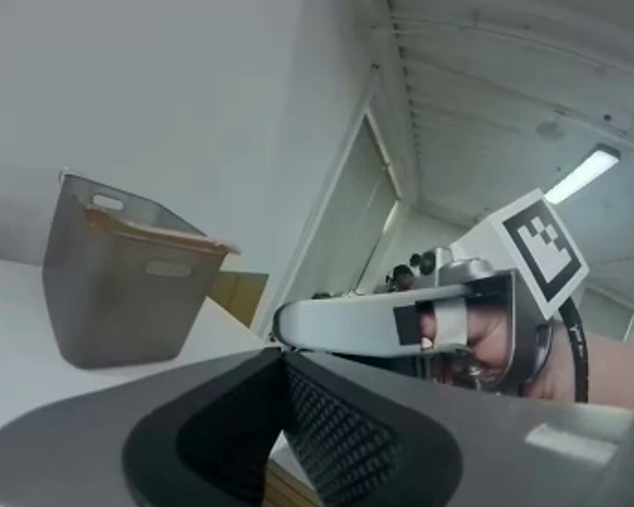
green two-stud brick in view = N.
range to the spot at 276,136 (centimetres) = 129
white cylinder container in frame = N.
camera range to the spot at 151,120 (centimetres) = 70
